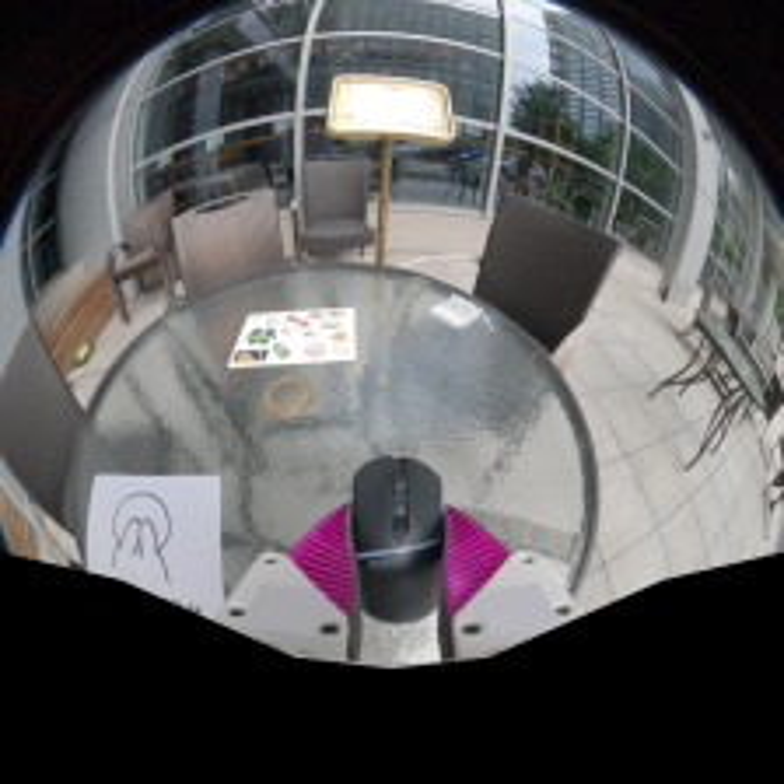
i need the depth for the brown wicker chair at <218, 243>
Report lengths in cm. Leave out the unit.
105.1
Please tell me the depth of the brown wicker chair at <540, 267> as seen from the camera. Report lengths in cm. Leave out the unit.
98.2
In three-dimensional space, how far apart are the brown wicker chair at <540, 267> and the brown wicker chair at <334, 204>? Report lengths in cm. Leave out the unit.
178.4
